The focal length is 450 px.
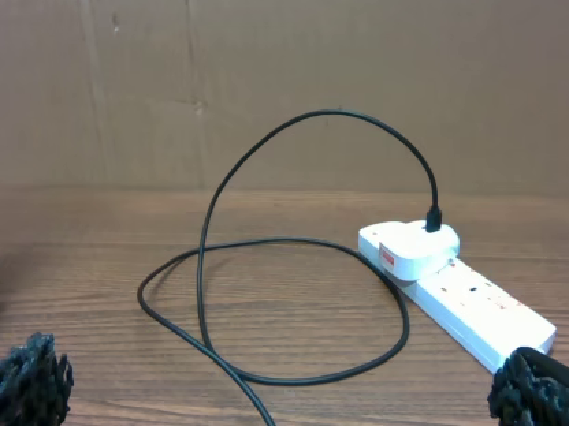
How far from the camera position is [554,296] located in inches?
15.87

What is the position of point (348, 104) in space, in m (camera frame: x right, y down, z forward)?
(0.084, -0.144, 0.585)

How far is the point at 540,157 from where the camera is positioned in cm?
58.9

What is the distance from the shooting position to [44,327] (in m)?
0.389

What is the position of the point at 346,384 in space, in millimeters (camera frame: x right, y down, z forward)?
(45, 124, 322)

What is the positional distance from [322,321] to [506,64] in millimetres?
405

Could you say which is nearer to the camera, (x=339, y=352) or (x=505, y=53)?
(x=339, y=352)

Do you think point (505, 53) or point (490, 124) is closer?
point (505, 53)

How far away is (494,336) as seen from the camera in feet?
1.070

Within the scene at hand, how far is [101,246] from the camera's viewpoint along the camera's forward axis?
510mm

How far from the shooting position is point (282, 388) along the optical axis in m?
0.320

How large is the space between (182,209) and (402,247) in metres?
0.313

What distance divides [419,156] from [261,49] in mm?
284

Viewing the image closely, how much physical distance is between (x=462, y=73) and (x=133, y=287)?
46.4 cm

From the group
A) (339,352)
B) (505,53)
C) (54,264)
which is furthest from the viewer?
(505,53)

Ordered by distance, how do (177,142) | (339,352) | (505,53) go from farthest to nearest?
(177,142), (505,53), (339,352)

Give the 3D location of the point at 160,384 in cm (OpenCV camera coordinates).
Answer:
(-9.1, 12.6, 32.8)

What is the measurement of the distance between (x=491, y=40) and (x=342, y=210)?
0.279 metres

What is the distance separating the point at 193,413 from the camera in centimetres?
30.4

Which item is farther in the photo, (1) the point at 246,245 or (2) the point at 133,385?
(1) the point at 246,245

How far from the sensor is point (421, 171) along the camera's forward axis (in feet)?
2.012

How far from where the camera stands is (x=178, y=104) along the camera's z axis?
1.991ft
